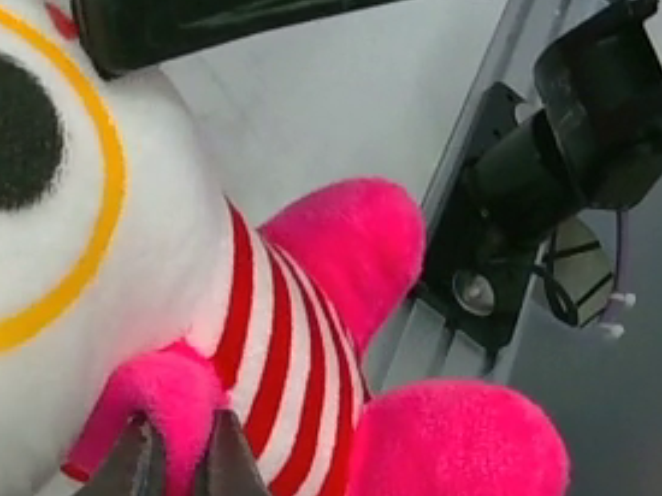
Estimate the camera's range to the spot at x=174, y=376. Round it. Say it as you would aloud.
Fourteen centimetres

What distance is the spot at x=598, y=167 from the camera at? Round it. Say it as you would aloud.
Forty-nine centimetres

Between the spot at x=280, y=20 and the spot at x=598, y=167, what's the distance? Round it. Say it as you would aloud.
Thirty-seven centimetres

